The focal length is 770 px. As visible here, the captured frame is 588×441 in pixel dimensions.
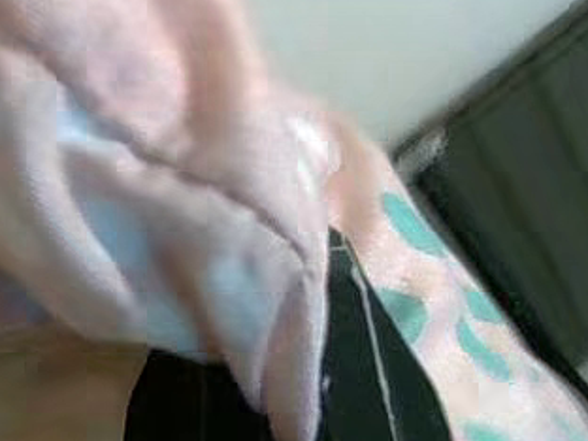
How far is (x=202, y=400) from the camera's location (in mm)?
73

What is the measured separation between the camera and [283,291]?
7.0 cm

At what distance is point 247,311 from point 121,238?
1.3 cm

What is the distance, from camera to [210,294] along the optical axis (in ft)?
0.226

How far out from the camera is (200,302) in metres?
0.070

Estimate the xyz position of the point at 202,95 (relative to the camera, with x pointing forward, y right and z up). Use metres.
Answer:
(0.067, -0.008, 0.011)

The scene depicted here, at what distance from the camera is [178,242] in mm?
67

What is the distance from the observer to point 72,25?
0.061 meters

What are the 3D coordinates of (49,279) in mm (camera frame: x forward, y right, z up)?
(65, -21, -5)

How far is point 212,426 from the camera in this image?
7.2cm

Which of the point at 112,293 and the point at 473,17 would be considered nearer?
the point at 112,293

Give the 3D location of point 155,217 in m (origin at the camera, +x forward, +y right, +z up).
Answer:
(0.066, -0.012, 0.000)

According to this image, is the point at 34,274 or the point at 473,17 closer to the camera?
the point at 34,274

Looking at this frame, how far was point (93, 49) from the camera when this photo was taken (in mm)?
62

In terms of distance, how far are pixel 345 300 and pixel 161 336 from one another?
19 mm

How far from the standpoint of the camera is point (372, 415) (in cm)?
7.4

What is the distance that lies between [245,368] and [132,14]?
0.110ft

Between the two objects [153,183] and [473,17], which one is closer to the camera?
[153,183]

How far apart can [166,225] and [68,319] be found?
1.3 cm
